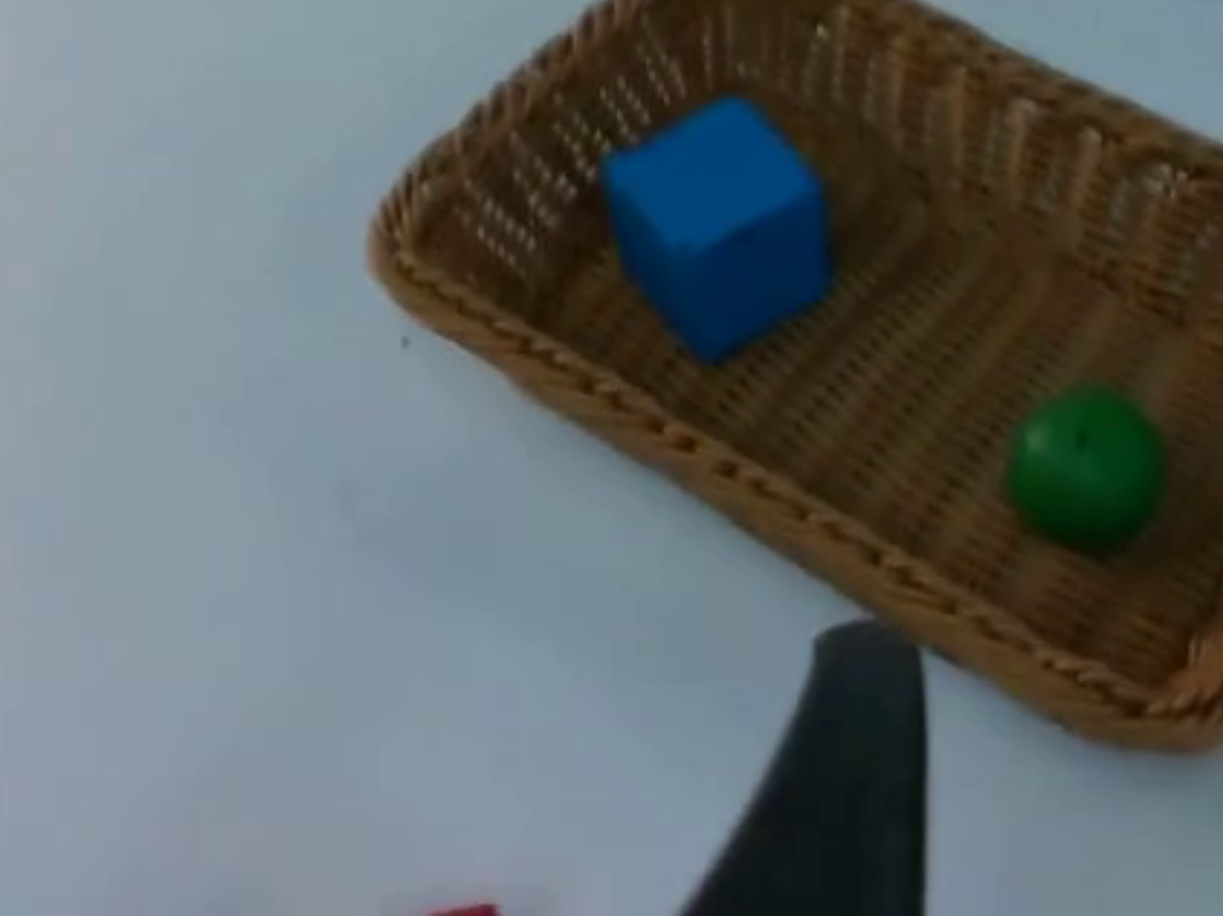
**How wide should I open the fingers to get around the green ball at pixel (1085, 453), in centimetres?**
4.2 centimetres

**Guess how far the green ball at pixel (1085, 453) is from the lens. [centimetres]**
48.5 centimetres

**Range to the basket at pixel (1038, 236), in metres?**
0.584 metres

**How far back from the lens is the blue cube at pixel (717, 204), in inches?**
20.8 inches

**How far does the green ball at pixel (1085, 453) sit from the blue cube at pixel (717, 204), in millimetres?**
133 millimetres

